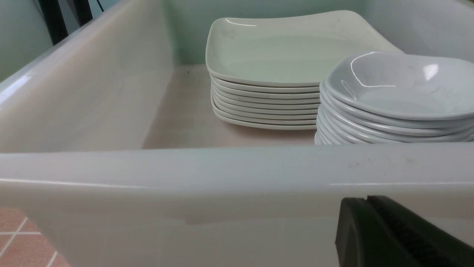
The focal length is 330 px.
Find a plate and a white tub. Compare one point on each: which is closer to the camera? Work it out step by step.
Plate: at (282, 52), depth ≈ 50.4 cm
White tub: at (198, 205), depth ≈ 12.6 cm
Compare the depths: 12.6 < 50.4
Answer: white tub
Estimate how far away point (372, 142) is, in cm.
25.0
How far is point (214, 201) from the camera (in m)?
0.124
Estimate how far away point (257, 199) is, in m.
0.122
